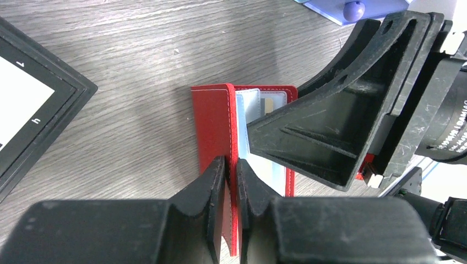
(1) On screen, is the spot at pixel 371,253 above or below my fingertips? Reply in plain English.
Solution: In the photo, the spot at pixel 371,253 is below the fingertips.
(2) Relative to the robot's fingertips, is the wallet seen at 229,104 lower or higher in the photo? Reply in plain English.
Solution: The wallet seen at 229,104 is higher in the photo.
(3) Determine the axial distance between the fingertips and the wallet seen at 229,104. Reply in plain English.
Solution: It's 0.4 inches.
